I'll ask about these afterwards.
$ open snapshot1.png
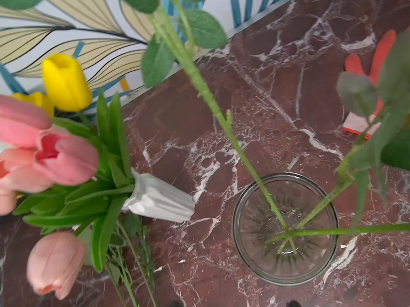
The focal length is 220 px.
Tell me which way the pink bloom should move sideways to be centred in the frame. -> right
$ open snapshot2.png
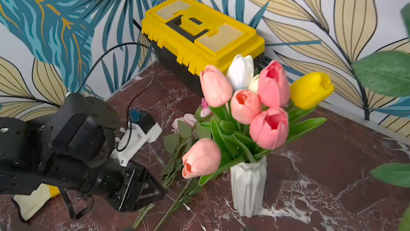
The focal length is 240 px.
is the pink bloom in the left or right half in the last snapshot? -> right
